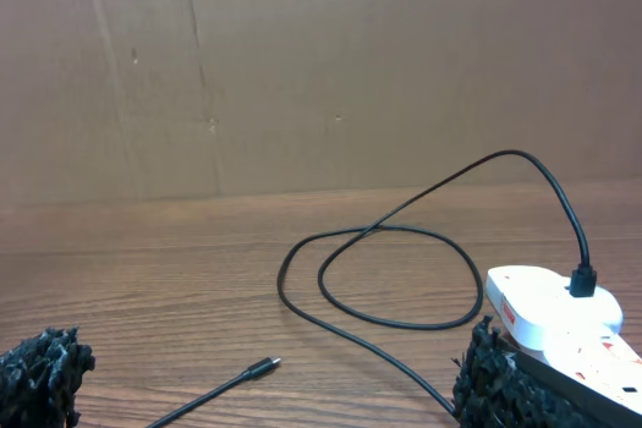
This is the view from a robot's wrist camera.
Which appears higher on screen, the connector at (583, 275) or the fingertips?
In the picture, the connector at (583, 275) appears higher than the fingertips.
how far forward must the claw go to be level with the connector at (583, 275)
The fingertips would draw even with the connector at (583, 275) after a forward move of 16.4 centimetres.
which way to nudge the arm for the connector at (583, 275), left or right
For alignment with the connector at (583, 275), the direction of travel is right.
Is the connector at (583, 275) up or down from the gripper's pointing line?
To aim directly at the connector at (583, 275), the end effector must shift, in its own frame, down.
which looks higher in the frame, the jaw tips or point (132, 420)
In the frame, the jaw tips appear higher than point (132, 420).
